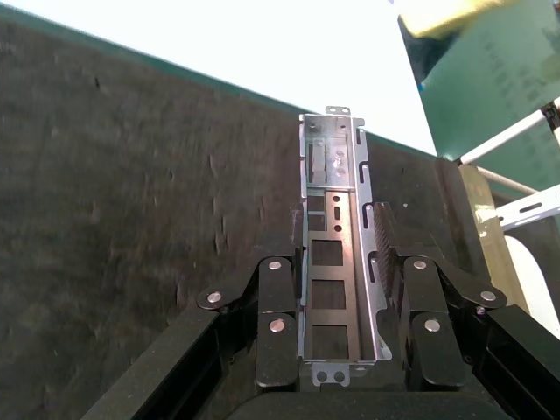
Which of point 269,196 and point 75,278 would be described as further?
point 269,196

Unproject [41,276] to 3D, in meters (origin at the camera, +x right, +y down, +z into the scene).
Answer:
(-0.088, 0.025, 0.151)

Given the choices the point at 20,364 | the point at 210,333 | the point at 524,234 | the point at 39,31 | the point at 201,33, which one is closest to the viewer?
the point at 210,333

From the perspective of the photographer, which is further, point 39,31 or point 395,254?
point 39,31

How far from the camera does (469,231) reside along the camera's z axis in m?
0.293

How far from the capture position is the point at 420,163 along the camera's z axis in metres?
0.310

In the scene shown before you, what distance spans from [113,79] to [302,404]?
18.8 cm

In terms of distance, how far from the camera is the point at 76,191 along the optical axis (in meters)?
0.170

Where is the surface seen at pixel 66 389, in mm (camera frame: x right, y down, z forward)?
(-74, 62, 138)

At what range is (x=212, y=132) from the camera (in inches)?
8.56

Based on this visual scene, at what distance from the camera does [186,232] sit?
0.613 feet

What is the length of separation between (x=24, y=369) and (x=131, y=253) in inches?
2.13

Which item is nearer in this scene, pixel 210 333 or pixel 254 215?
pixel 210 333

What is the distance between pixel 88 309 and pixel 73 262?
0.78 inches

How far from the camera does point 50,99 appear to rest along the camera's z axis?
180mm

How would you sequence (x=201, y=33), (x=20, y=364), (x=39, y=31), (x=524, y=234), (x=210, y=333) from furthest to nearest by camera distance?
(x=524, y=234)
(x=201, y=33)
(x=39, y=31)
(x=20, y=364)
(x=210, y=333)

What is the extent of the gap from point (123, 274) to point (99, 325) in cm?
2.2

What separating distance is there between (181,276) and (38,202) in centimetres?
6.3

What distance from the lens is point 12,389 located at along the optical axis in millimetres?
132

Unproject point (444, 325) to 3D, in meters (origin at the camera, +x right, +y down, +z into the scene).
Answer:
(0.041, 0.029, 0.090)

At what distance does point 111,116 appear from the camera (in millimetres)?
191

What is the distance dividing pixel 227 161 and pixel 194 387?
140 mm

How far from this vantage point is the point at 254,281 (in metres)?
0.119
